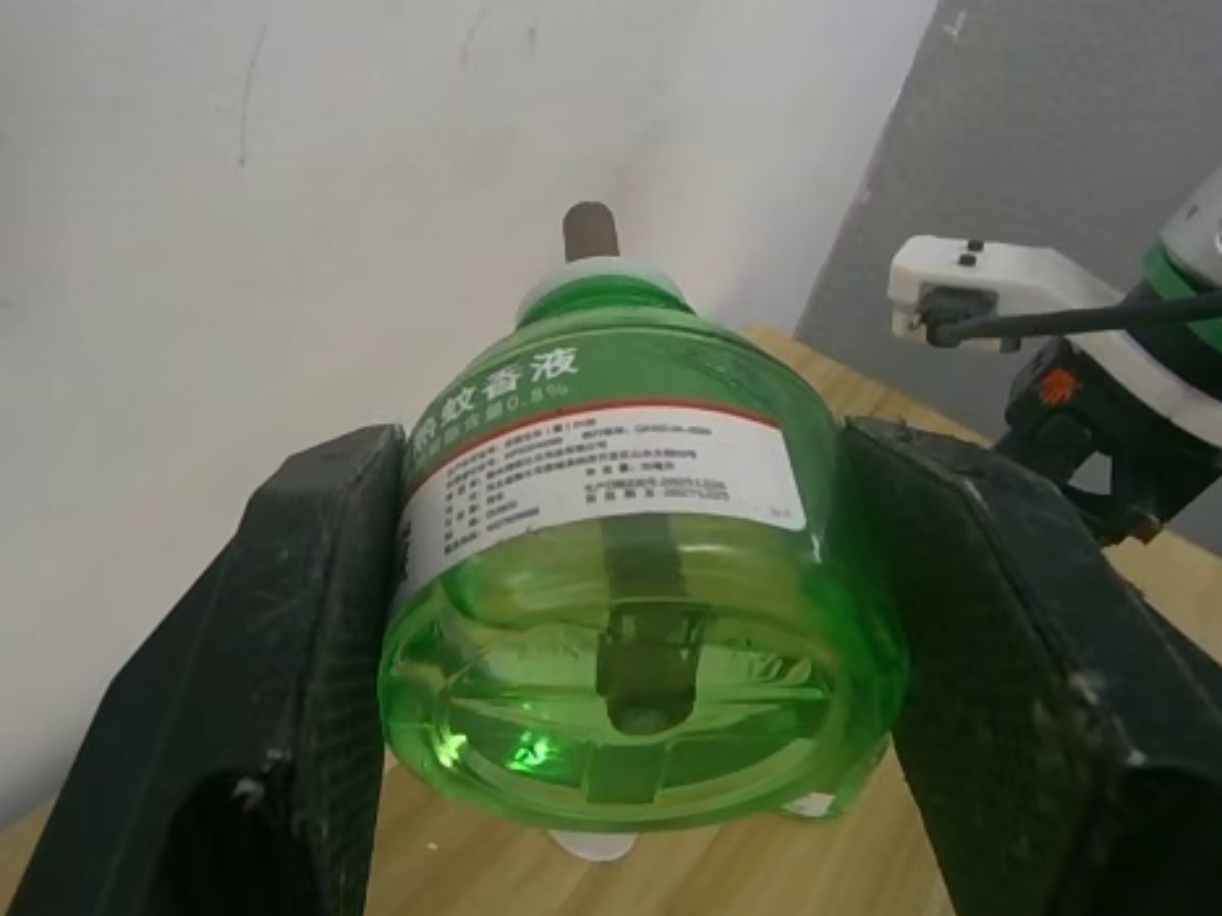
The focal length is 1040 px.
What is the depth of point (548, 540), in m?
0.074
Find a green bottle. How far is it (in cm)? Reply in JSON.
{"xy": [639, 642], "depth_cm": 7.6}
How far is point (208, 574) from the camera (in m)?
0.071
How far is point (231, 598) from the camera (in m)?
0.068
